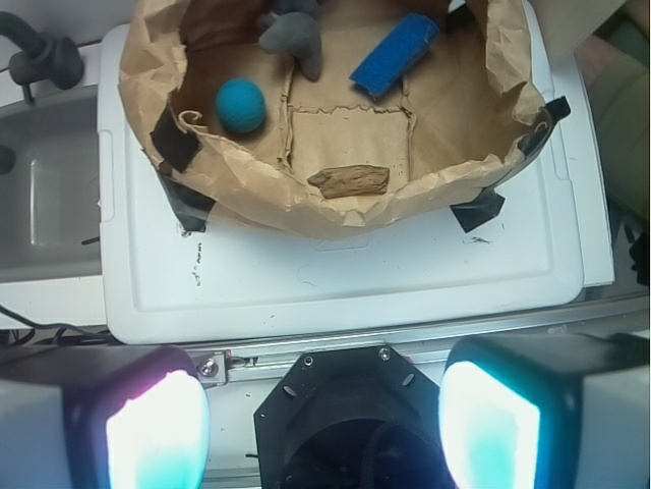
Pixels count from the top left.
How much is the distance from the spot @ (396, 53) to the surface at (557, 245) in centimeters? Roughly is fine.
about 21cm
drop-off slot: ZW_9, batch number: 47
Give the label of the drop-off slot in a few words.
ZW_9
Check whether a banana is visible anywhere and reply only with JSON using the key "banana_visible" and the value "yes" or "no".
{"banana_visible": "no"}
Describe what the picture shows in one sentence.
An open brown paper bag, taped to a white plastic lid, holds a blue ball, a blue rectangular block, a grey object and a brown wood-like piece, with two glowing gripper fingers in the foreground and a grey sink to the left.
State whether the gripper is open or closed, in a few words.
The gripper is open.
